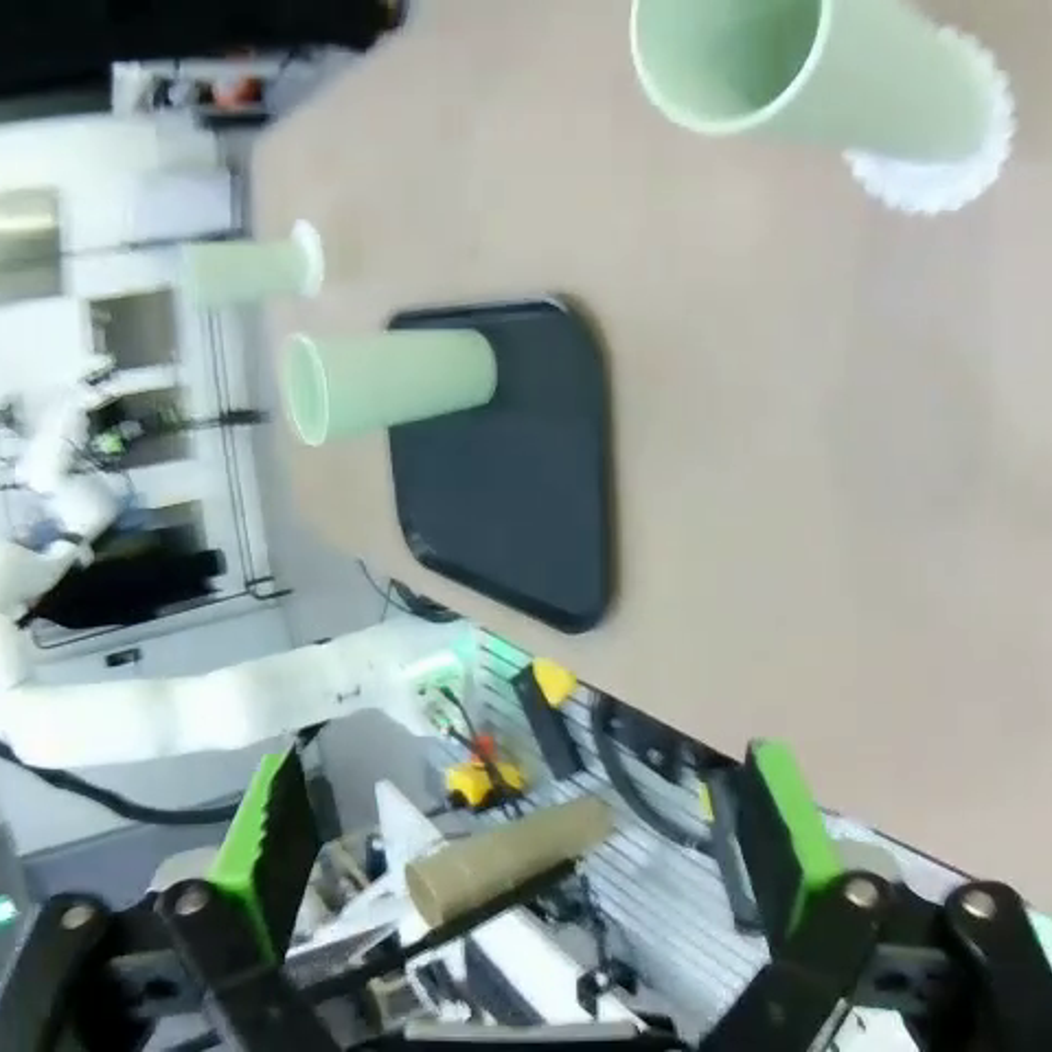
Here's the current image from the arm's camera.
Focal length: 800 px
[request] If the left half of the photo were blacked out, could you still see the mint-green cup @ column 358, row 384?
Options: yes | no
[reply] no
[request] Turned upside down by a half turn, would the image show the white coaster @ column 912, row 187 in its right half?
Options: no | yes
[reply] no
